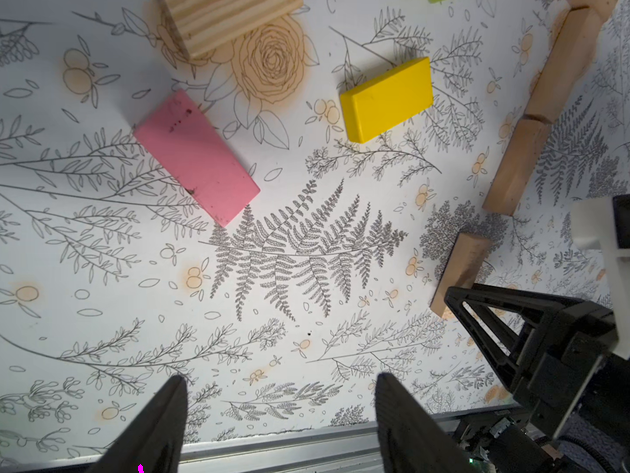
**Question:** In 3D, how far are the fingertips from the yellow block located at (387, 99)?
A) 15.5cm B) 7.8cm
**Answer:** A) 15.5cm

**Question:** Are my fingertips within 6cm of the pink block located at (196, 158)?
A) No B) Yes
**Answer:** A) No

